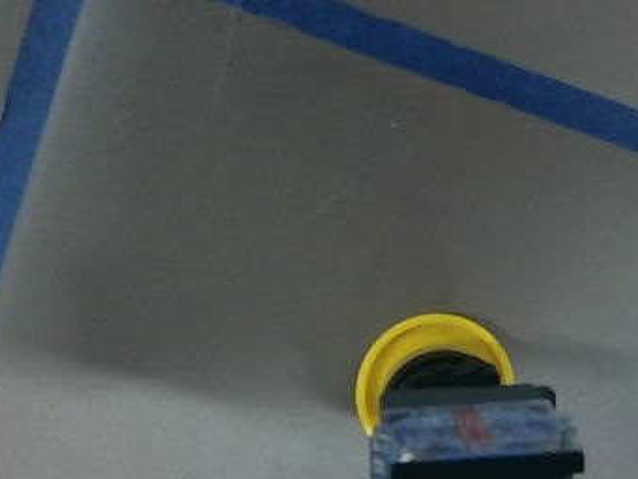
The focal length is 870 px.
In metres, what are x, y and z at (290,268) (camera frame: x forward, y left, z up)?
(0.212, 0.007, -0.007)

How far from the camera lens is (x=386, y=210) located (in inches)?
8.24

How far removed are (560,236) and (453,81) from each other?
4.7 centimetres

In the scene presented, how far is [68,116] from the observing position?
0.206 metres

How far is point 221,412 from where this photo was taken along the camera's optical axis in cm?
21.8

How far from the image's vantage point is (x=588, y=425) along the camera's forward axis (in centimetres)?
21.8

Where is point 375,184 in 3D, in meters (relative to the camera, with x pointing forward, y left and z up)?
(0.208, -0.014, 0.013)

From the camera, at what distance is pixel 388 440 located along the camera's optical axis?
0.150 metres

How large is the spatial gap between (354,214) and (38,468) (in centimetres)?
9.8

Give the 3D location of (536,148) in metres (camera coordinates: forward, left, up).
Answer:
(0.207, -0.053, 0.022)

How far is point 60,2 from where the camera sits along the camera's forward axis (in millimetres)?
202

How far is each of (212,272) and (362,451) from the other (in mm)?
59

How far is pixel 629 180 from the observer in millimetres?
208

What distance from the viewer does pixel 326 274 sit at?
0.212 meters

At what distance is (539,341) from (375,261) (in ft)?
0.153

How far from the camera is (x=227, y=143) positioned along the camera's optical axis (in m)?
0.207

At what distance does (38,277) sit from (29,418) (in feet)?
0.113

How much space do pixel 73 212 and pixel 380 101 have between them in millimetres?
76
